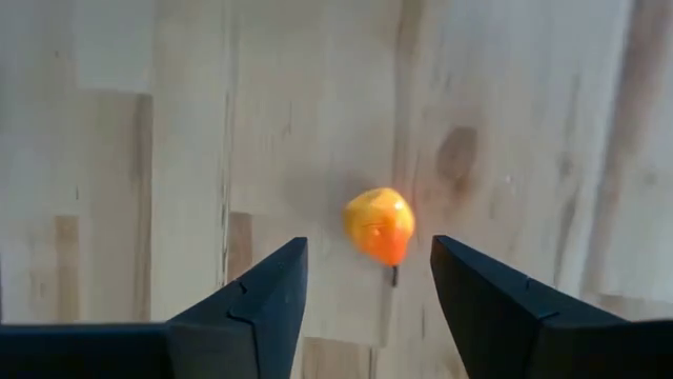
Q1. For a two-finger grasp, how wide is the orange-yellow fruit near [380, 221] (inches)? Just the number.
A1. 1.3

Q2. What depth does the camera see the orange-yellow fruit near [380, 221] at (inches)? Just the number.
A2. 5.9

